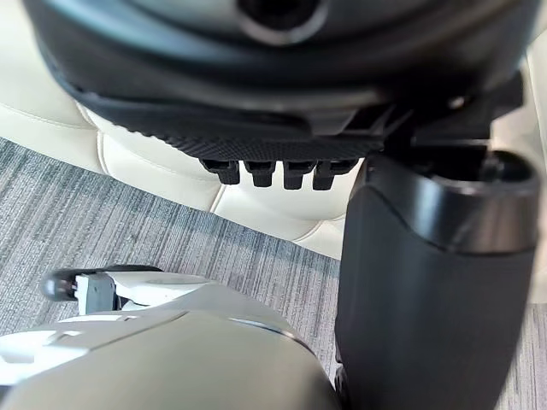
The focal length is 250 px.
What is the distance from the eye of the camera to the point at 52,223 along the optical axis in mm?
530

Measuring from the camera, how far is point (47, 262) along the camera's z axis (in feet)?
1.677

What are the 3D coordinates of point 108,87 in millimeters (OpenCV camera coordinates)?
(-33, -25, 48)

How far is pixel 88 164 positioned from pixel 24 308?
1.019ft

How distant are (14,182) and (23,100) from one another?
30.0 cm

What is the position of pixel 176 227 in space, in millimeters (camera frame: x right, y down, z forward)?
(-255, 21, 605)

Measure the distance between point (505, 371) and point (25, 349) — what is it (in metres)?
0.127

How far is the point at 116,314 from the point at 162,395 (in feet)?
0.154

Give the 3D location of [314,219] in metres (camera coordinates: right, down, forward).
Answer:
(0.060, 0.002, 0.492)

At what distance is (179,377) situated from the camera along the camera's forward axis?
6.8cm

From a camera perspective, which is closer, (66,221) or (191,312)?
(191,312)

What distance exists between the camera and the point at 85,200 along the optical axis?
558 millimetres

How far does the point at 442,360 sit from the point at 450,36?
0.058 metres

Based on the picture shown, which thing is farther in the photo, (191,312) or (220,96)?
(191,312)

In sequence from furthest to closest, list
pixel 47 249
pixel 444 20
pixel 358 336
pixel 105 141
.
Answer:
1. pixel 47 249
2. pixel 105 141
3. pixel 358 336
4. pixel 444 20

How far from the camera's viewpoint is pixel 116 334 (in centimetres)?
7.8

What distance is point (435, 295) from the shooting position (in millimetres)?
48

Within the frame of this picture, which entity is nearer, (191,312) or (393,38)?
(393,38)

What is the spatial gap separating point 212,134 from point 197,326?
0.203ft

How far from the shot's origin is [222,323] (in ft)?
0.286

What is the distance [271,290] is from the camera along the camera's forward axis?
64.6cm

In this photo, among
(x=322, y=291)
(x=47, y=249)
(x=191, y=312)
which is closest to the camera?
(x=191, y=312)

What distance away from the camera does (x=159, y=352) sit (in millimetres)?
72
